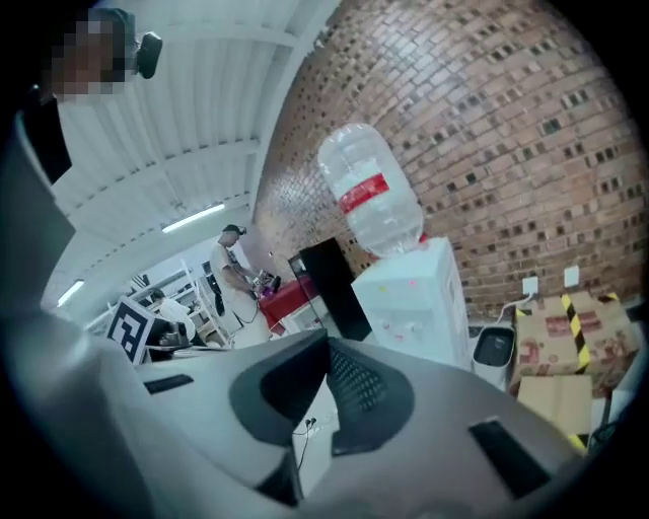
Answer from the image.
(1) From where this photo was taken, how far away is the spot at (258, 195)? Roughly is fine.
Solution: I'd estimate 197 centimetres.
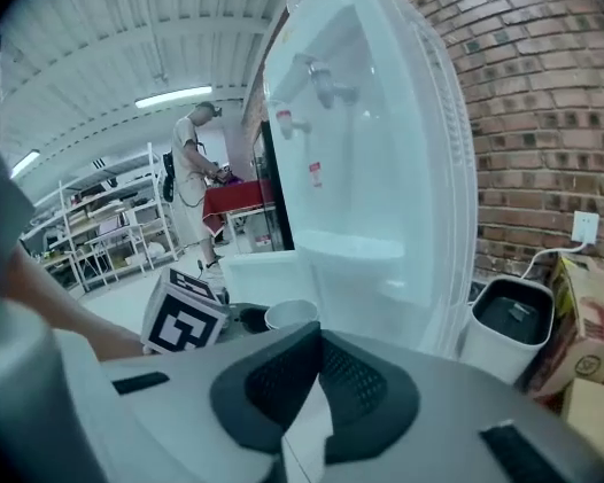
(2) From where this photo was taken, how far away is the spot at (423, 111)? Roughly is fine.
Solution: I'd estimate 12 centimetres.
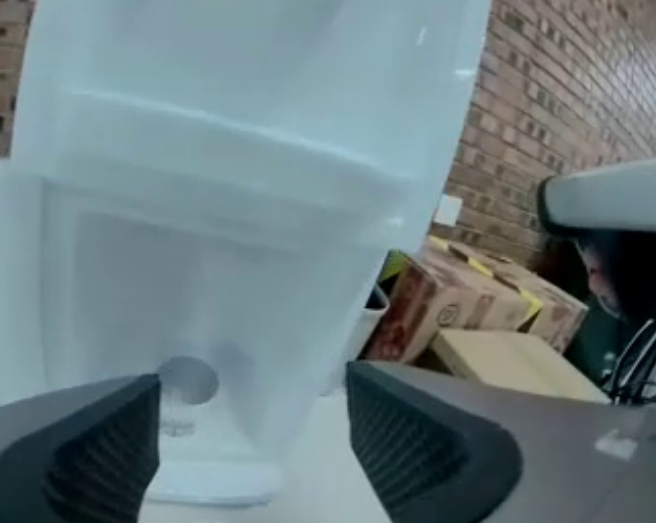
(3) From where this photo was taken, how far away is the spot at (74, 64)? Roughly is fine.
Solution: I'd estimate 10 centimetres.
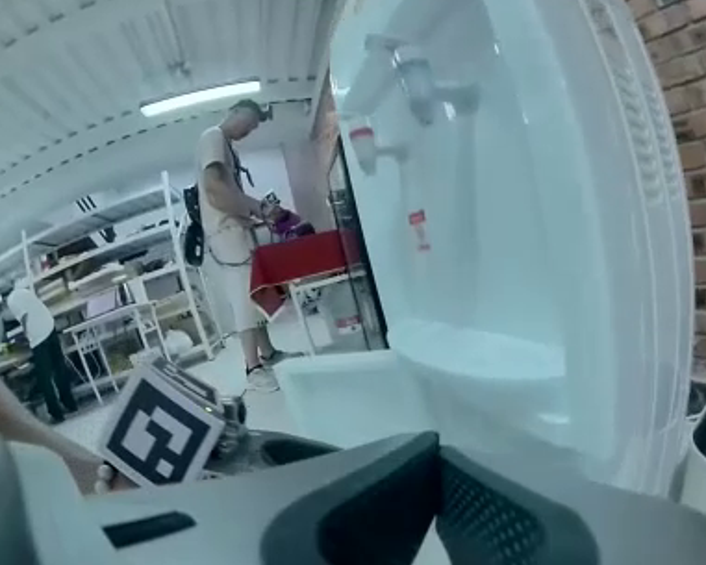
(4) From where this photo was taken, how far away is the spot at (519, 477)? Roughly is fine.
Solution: I'd estimate 6 centimetres.
